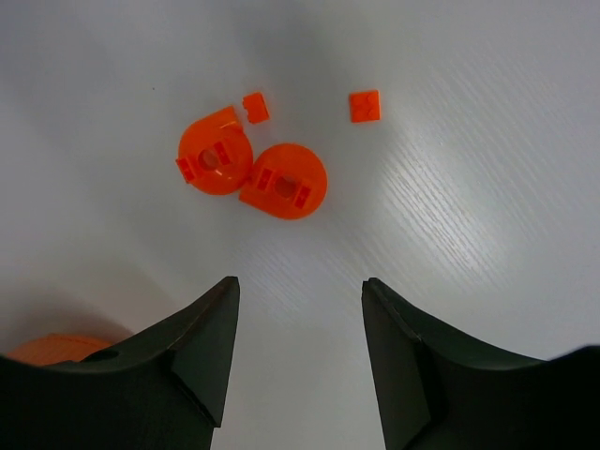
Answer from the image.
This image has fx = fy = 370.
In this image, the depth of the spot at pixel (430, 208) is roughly 224 mm.
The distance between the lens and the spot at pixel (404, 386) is 88 mm.
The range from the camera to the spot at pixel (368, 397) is 270 mm.
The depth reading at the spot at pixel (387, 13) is 195 mm.
